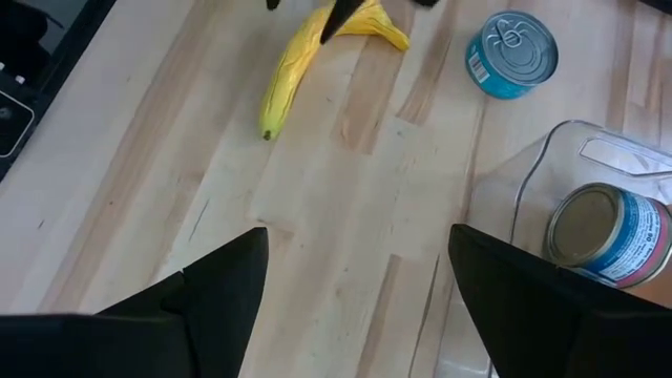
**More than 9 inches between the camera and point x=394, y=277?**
Yep.

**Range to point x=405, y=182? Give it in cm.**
The camera is 32.4 centimeters from point x=405, y=182.

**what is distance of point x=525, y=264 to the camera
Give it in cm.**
It's roughly 7.6 centimeters from the lens.

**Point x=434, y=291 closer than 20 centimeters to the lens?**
Nope.

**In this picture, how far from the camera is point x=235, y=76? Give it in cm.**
Its depth is about 31.9 centimeters.

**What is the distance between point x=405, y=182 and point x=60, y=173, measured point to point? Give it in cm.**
Straight line: 29.5 centimeters.

